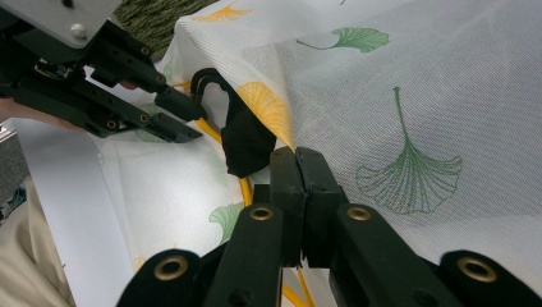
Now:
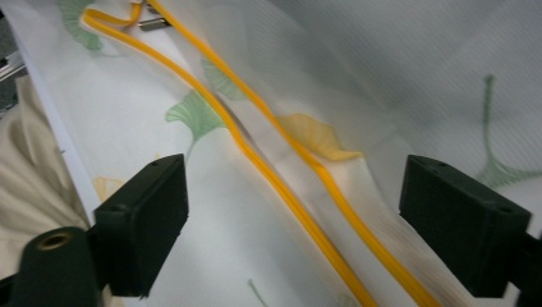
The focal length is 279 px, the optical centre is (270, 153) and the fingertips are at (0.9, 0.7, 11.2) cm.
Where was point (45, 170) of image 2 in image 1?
[45, 267]
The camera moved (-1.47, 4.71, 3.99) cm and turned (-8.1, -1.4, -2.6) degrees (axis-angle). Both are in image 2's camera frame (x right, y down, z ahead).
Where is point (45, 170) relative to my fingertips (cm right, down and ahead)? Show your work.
In image 1: (45, 267)
Lens distortion: small
Without the rotation = (45, 267) rotated by (8.1, 1.4, 2.6) degrees = (61, 212)
Shift in y = 212 − 170 = 42 px
Pixels from centre = 212 − 153 = 59 px
Depth = (focal length × move down − pixels from centre × move ahead) ÷ shift = (279 × 4.71 − 59 × 3.99) ÷ 42 = (1314.09 − 235.41) ÷ 42 = 1078.68 ÷ 42 = 25.7 cm
Right of the camera ≈ -21.0 cm
Down from the camera ≈ 1.6 cm
From the fingertips = (right, down, depth) − fingertips = (-21.0, 1.6, 25.7) − (0.9, 0.7, 11.2) = (-21.9, 0.9, 14.5) cm
Between the fingers? no
